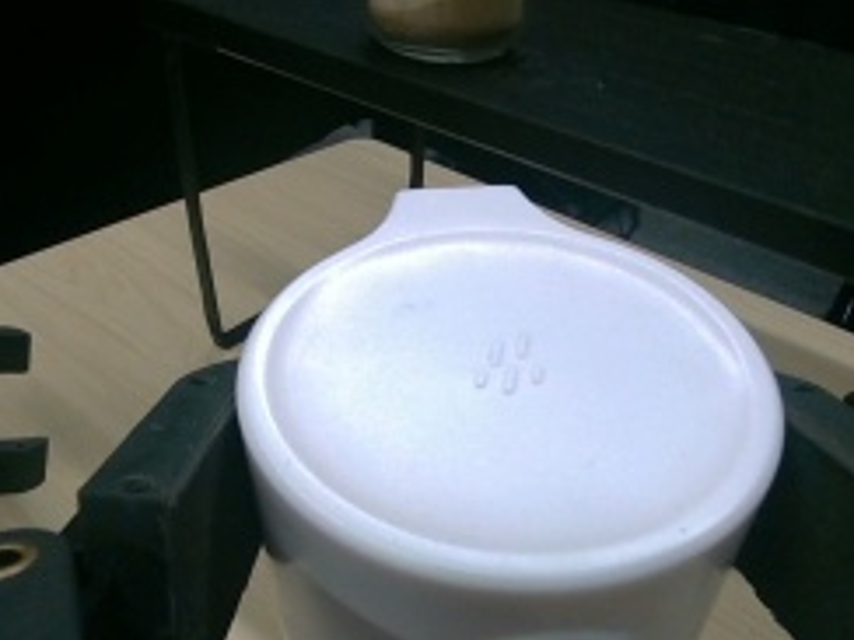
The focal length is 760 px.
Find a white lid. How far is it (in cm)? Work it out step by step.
Position in the image: (512, 424)
Endpoints: (283, 294), (743, 524)
Size in pixels = √((743 − 283)² + (524 − 294)²) = 514 px
Real size ≈ 6.0 cm
Depth = focal length × real size ÷ size in pixels = 760 × 6.0 ÷ 514 = 8.9 cm
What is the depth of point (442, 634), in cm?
7.3
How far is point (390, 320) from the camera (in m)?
0.09
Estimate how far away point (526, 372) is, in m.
0.09
